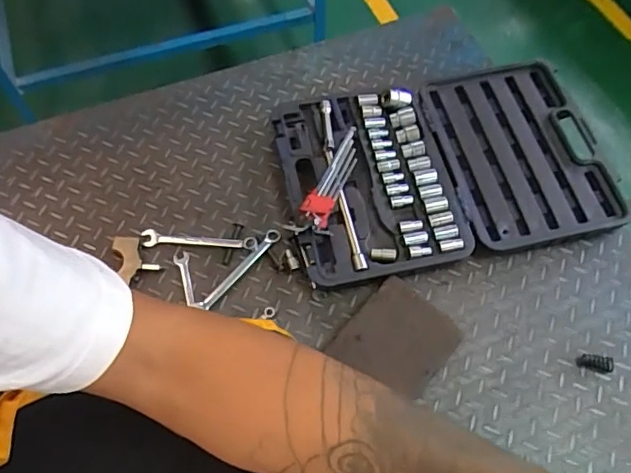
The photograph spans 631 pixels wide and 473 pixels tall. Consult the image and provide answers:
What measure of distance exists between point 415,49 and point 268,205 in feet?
1.487

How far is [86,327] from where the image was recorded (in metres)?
0.262

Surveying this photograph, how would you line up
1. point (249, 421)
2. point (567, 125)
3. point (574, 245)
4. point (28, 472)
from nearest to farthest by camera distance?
point (249, 421) < point (28, 472) < point (574, 245) < point (567, 125)

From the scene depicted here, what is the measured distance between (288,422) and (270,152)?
718 millimetres

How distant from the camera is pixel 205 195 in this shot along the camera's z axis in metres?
0.927

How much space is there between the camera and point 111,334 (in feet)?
0.893

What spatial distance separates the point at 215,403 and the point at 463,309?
0.608m

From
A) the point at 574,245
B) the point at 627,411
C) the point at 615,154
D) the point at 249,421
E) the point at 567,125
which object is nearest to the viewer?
the point at 249,421

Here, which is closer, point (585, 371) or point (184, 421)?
point (184, 421)

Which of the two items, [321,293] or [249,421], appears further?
[321,293]

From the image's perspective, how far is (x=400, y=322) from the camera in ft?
2.567

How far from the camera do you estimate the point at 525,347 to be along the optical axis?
80.2 cm

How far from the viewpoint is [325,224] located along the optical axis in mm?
842

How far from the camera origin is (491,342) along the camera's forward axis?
80.7 cm

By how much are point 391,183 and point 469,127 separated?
207 mm

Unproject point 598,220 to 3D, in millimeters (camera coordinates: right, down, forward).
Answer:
(465, -26, 862)

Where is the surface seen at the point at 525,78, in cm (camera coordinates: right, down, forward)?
(40.2, -30.1, 101.1)

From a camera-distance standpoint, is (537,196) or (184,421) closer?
(184,421)

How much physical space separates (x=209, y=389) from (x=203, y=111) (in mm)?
781

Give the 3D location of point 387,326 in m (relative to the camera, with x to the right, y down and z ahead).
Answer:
(0.108, 0.135, 0.783)

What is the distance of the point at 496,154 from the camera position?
37.77 inches

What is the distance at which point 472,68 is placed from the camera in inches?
40.71

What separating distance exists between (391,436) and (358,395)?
2.8cm
